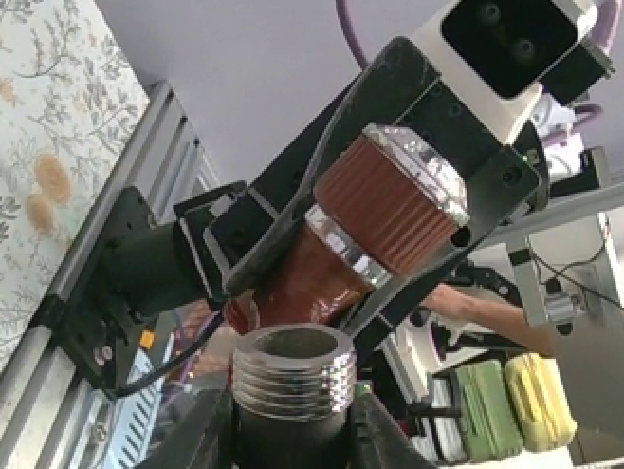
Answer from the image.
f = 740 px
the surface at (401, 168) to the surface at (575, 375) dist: 104.6 cm
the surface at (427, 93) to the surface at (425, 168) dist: 8.6 cm
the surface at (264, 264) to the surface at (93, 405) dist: 32.7 cm
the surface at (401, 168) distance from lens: 19.1 cm
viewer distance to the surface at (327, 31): 78.6 cm
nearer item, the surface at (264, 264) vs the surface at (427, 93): the surface at (264, 264)
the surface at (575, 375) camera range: 113.3 cm
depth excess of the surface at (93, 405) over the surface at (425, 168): 29.0 cm
